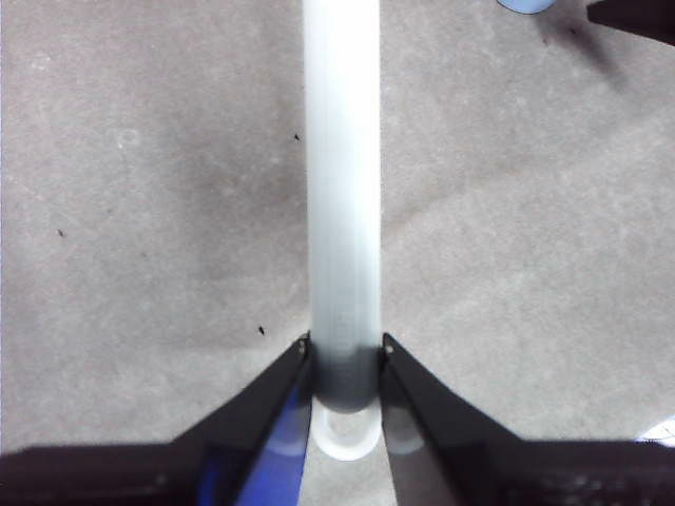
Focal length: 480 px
By how much does the camera's distance to the spot at pixel [274, 355] exceed its distance to the spot at pixel [470, 489]? [cm]
20.3
So which is further, the spot at pixel [277, 175] or the spot at pixel [363, 33]?
spot at pixel [277, 175]
If I'm looking through this camera, how far away is the spot at pixel [56, 412]? [cm]
24.9
